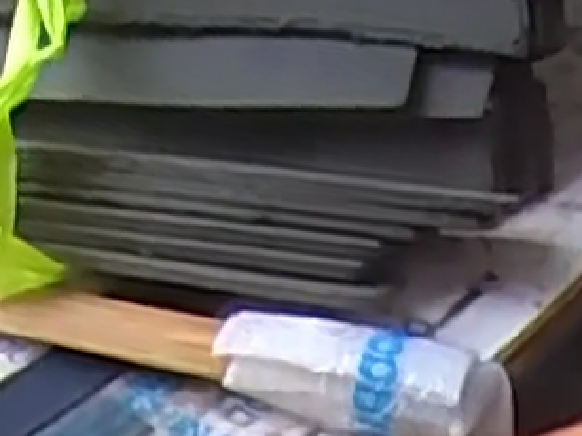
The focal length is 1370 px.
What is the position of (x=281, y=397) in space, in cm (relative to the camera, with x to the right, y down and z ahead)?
(-0.4, 7.4, 56.9)

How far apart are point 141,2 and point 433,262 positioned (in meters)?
0.211

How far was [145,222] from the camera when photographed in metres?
0.640

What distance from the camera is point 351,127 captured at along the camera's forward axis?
703 millimetres

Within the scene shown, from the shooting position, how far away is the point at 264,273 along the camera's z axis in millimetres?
619

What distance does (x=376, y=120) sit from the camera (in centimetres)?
70.1

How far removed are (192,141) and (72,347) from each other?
0.491ft

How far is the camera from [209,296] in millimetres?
614

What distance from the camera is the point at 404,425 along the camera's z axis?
21.71 inches

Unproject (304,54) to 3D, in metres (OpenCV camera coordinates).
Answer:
(0.007, -0.086, 0.723)

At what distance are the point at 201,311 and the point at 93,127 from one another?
0.461 feet

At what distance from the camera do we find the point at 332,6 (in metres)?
0.737

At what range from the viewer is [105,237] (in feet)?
2.086

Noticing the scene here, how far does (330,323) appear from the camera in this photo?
1.919 feet

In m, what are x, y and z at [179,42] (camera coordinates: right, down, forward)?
(-0.060, -0.094, 0.732)

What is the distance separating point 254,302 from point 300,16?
194 millimetres

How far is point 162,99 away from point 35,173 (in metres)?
0.082

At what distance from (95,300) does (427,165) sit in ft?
0.636
